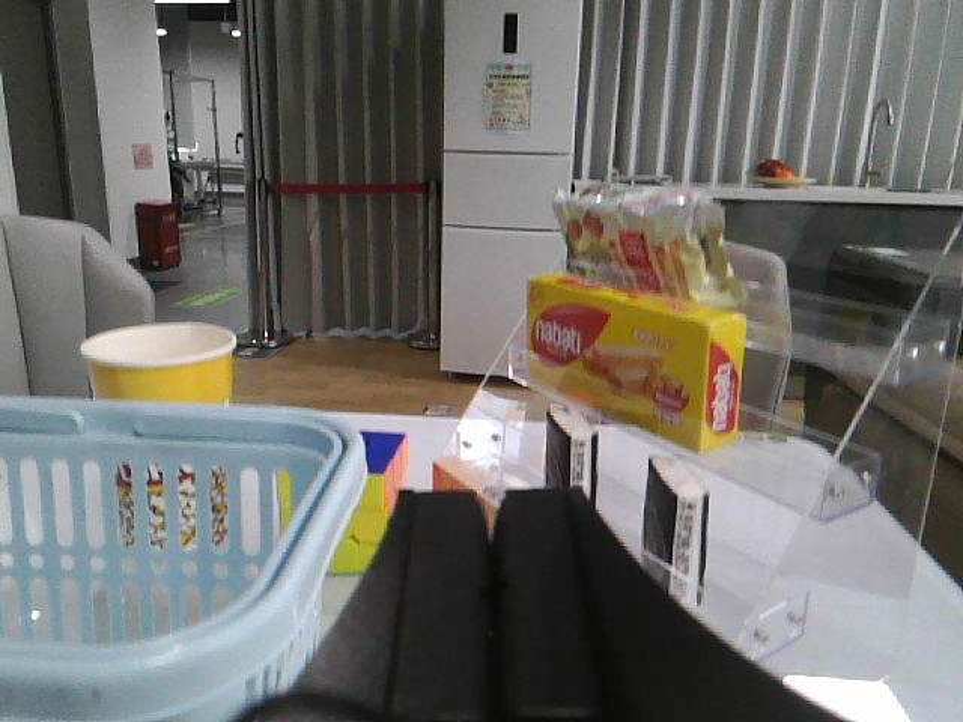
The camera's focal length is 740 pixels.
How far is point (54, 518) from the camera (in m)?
0.452
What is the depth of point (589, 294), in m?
0.569
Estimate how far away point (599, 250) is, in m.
0.607
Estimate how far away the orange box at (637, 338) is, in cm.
54.8
